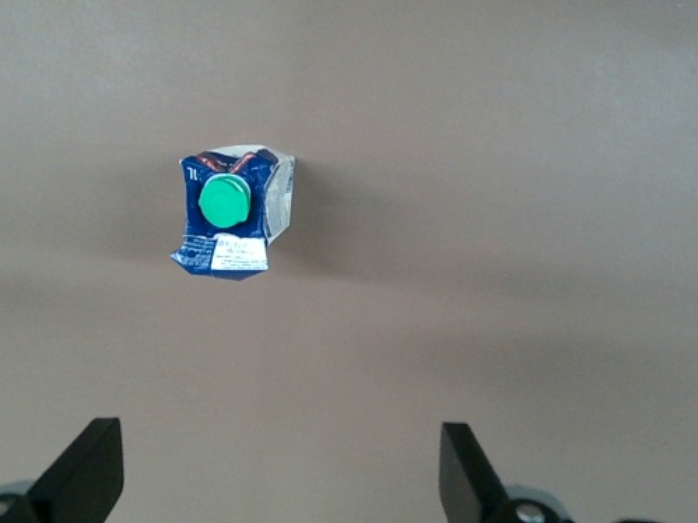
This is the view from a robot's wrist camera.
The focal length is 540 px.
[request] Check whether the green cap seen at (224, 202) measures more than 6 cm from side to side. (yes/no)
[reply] no
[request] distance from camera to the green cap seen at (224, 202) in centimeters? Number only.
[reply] 33.7
